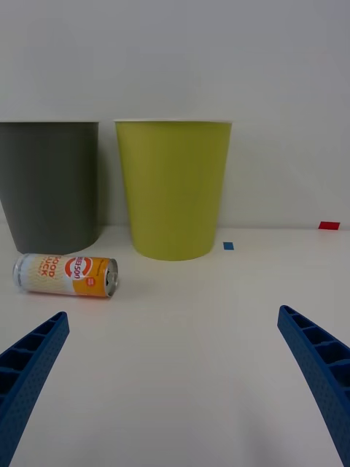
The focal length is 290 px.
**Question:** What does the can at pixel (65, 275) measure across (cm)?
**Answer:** 5.1 cm

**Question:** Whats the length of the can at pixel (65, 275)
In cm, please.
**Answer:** 14.0 cm

